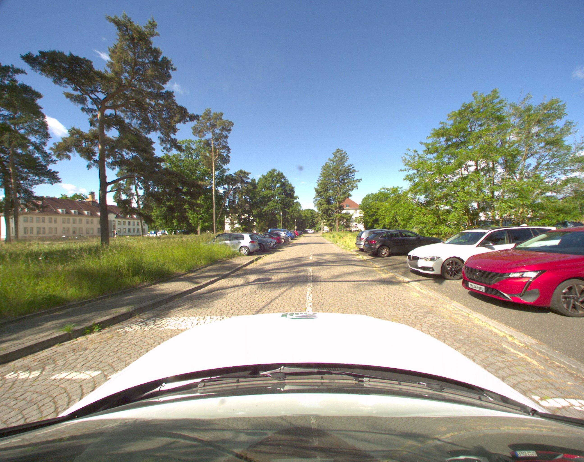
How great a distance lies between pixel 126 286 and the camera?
577 centimetres

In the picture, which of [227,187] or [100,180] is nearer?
[100,180]

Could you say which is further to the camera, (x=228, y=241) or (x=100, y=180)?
(x=100, y=180)

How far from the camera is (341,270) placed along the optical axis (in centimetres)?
827

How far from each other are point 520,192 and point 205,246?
18.0 m

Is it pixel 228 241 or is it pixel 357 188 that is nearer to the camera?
pixel 228 241

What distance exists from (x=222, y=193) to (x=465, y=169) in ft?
212

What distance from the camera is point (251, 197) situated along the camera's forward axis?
7386 cm

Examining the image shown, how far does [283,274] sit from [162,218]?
278 feet

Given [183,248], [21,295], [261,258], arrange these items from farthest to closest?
[261,258] > [183,248] > [21,295]

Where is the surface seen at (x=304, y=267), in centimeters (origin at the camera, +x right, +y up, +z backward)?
(36, -157, -918)

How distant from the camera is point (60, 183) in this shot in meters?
39.2

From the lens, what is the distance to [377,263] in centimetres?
1018

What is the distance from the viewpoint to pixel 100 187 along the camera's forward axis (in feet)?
48.6

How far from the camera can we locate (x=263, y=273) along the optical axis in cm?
828

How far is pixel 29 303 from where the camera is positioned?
4.13 m

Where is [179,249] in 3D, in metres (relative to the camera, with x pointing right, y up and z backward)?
(-4.92, -0.80, -9.17)

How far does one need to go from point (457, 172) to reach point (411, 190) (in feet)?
11.1

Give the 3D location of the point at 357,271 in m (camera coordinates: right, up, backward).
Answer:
(2.27, -1.53, -8.05)

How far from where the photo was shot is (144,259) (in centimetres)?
699

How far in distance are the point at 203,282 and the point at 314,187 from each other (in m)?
75.1

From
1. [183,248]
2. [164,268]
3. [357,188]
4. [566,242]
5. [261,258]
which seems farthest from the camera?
[357,188]

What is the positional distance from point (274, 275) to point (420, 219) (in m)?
12.1
